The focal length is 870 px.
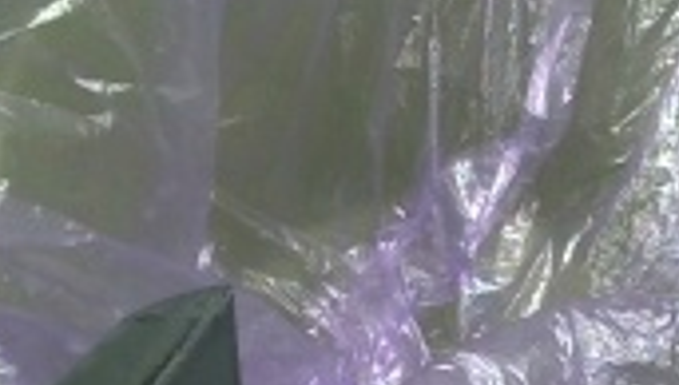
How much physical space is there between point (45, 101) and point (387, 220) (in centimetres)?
10.1

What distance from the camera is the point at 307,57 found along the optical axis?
19.6cm

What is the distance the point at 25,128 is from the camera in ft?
0.444

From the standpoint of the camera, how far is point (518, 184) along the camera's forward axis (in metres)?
0.219

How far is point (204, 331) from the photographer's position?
89mm

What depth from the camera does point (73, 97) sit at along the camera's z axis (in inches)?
5.55

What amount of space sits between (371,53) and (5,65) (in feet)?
0.301

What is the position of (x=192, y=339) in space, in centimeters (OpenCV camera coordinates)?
(-1.4, 1.4, 8.6)

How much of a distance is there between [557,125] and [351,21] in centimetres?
5.9

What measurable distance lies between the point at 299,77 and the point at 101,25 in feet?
0.199

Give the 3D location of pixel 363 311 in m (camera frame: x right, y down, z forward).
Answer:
(0.007, 0.030, 0.217)

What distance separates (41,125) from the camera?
5.40 inches

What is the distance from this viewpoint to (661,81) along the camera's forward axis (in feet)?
0.689

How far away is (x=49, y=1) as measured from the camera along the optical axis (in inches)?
5.51

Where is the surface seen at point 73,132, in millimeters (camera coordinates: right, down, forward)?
(-40, -9, 141)

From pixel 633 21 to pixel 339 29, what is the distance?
0.075 m

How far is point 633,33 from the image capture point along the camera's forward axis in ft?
0.698
